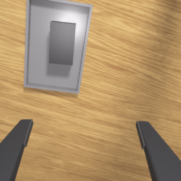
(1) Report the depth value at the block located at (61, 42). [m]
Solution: The depth is 0.336m.
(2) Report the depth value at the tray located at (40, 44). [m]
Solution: The depth is 0.374m.
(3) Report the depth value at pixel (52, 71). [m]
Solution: The depth is 0.397m.
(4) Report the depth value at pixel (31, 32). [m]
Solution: The depth is 0.364m.
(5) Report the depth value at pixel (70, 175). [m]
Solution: The depth is 0.520m.
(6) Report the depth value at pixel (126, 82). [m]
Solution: The depth is 0.422m.
